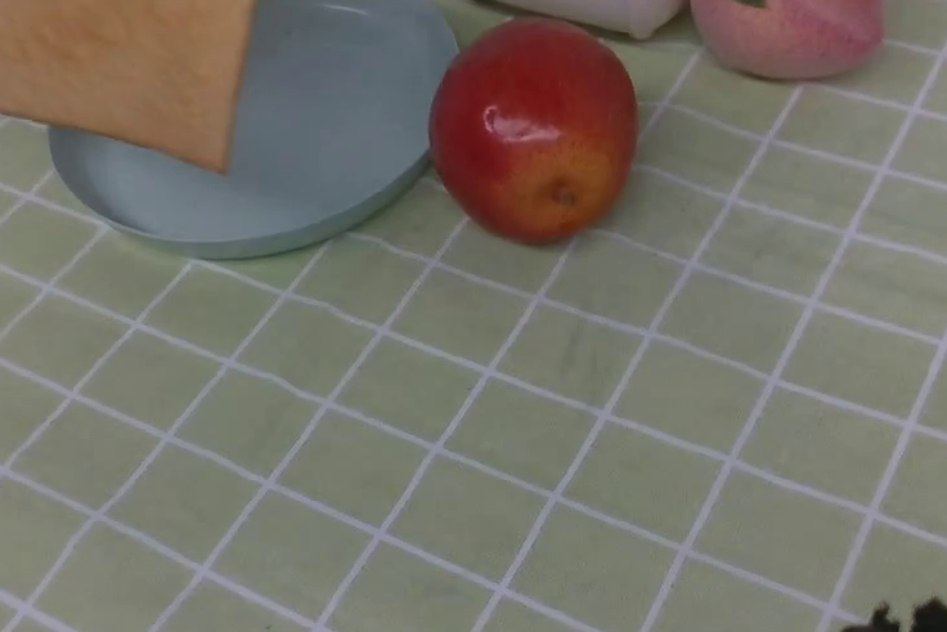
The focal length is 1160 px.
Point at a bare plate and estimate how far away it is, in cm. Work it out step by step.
Location: (351, 52)
Edge pixels: (131, 232), (435, 6)
Size in the image = √((435 − 131)² + (232 − 6)²) = 379 px
Physical size ≈ 17.5 cm
Depth = focal length × physical size ÷ size in the image = 1160 × 17.5 ÷ 379 = 53.6 cm
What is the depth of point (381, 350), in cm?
44.9
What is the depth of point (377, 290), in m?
0.468
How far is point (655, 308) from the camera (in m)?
0.442
